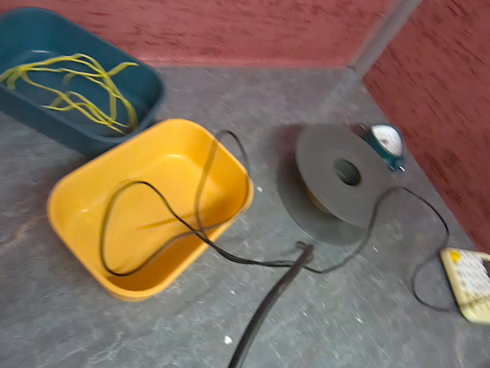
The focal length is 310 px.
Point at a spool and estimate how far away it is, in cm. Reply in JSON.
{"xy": [335, 176], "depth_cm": 50.9}
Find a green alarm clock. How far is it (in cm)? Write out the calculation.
Location: (384, 137)
Endpoints: (373, 125), (403, 161)
Apparent span = √((403 - 373)² + (161 - 125)²) = 47 px
Physical span ≈ 9.2 cm
Distance from the camera = focal length × physical span / apparent span = 310 × 9.2 / 47 = 60.7 cm
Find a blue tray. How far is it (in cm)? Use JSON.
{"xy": [29, 34], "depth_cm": 46.7}
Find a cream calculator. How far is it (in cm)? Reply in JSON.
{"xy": [482, 294], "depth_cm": 55.7}
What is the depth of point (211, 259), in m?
0.44
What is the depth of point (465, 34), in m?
0.66
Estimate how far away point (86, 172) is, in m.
0.37
